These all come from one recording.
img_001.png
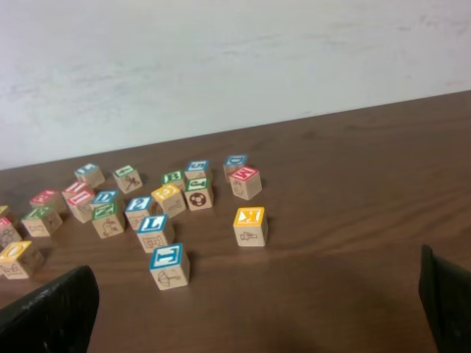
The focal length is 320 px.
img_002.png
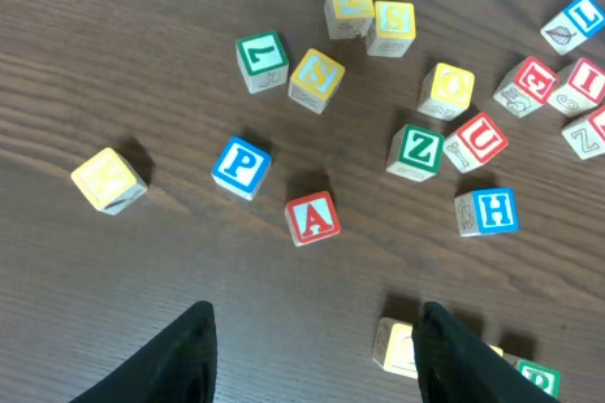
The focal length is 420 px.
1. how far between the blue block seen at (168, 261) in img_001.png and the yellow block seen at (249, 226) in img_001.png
Roughly 3 in
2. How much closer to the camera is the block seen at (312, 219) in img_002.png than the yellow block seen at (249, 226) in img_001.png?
2 in
